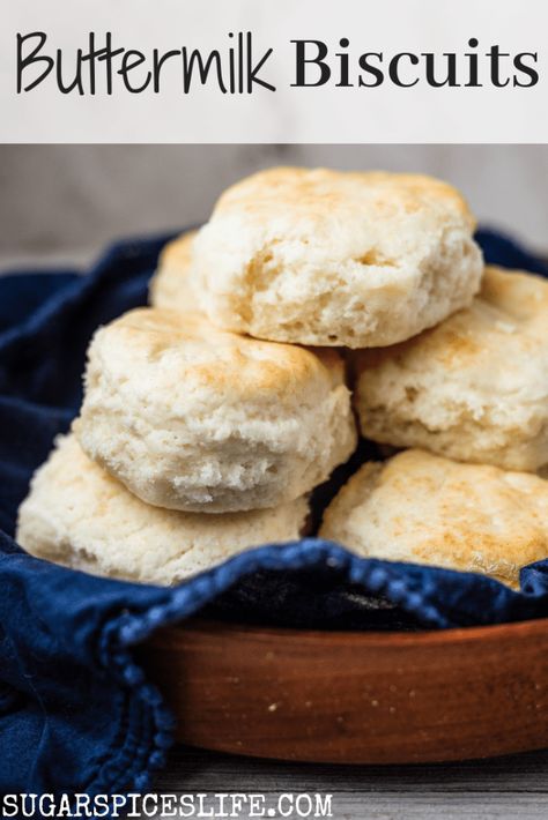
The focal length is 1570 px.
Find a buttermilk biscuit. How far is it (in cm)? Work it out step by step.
Location: (134, 526)
Endpoints: (21, 509), (296, 537)
Span in pixels = √((296 − 21)² + (537 − 509)²) = 276 px
Physical span ≈ 6.3 cm
Depth = focal length × physical span / span in pixels = 1570 × 6.3 / 276 = 35.8 cm
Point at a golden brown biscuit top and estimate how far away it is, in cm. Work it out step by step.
Location: (339, 193)
Endpoints: (223, 193), (464, 200)
Span in pixels = √((464 − 223)² + (200 − 193)²) = 241 px
Physical span ≈ 5.9 cm
Depth = focal length × physical span / span in pixels = 1570 × 5.9 / 241 = 38.4 cm
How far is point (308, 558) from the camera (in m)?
0.314
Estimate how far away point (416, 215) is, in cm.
37.0
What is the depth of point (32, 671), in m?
0.332
